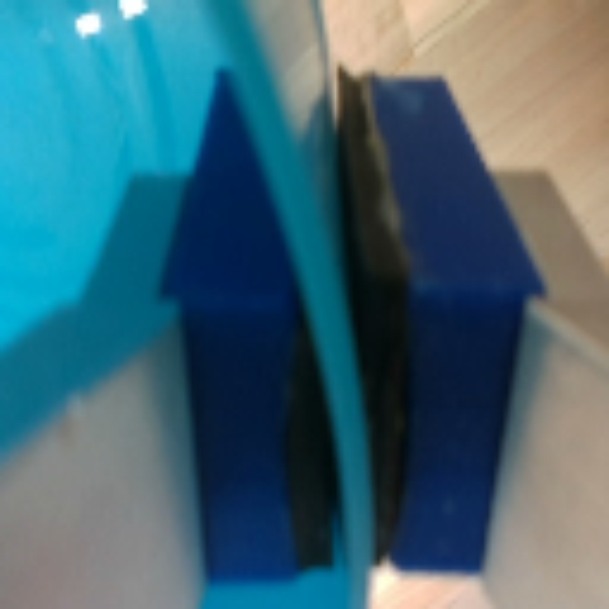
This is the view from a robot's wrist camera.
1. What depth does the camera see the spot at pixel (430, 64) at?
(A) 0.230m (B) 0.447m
B
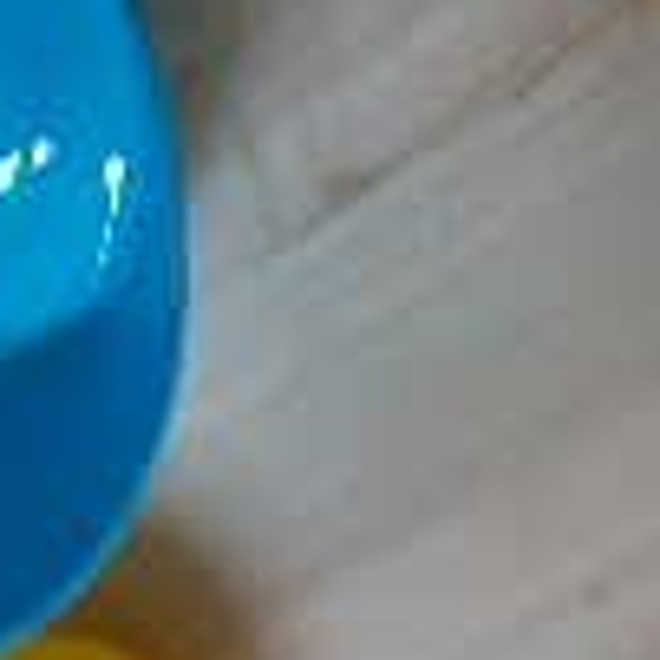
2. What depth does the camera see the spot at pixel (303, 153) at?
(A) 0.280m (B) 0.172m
B
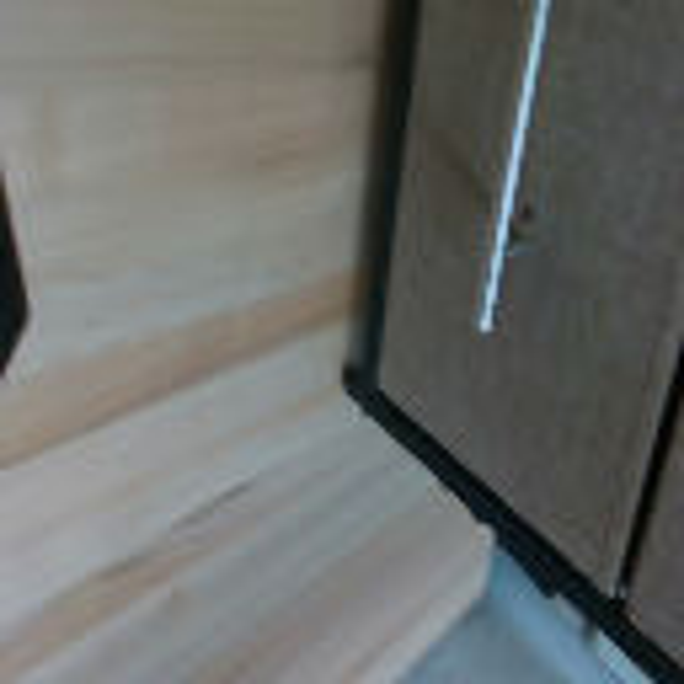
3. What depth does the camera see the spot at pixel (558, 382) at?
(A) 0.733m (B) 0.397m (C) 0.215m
B
